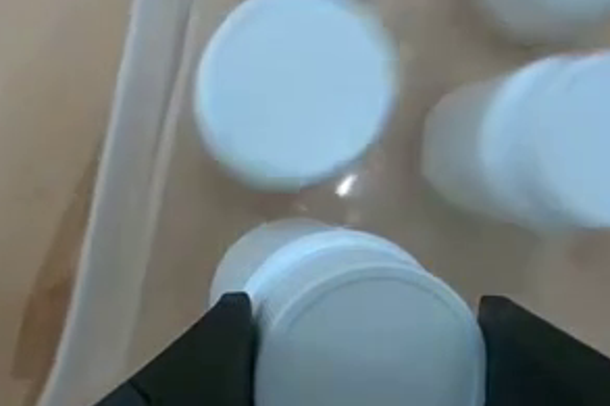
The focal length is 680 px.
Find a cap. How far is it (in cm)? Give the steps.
Position in the image: (296, 67)
Opposite edges: (219, 161), (368, 12)
Span in pixels = √((368 − 219)² + (161 − 12)²) = 211 px
Physical span ≈ 4.0 cm
Distance from the camera = focal length × physical span / span in pixels = 680 × 4.0 / 211 = 12.9 cm
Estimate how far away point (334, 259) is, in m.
0.107
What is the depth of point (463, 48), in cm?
21.0
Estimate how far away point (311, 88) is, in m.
0.128
